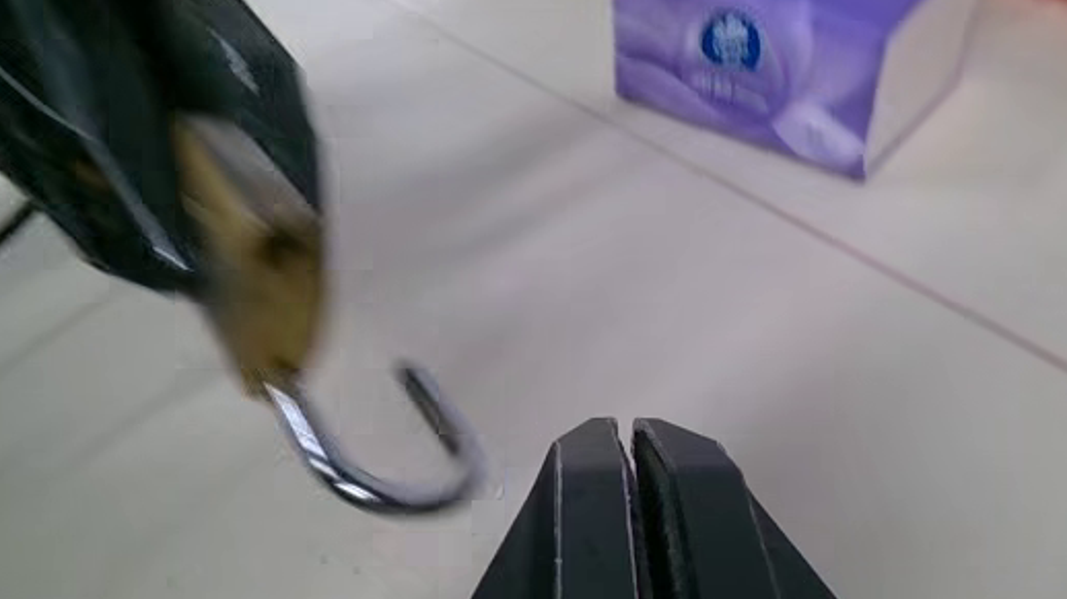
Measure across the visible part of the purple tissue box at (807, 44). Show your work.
Physical size ~ 14.1 cm
Opposite edges: (614, 44), (969, 44)
Size in pixels = 969 - 614 = 355 px
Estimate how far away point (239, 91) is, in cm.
11.0
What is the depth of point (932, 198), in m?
0.288
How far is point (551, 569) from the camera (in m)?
0.068
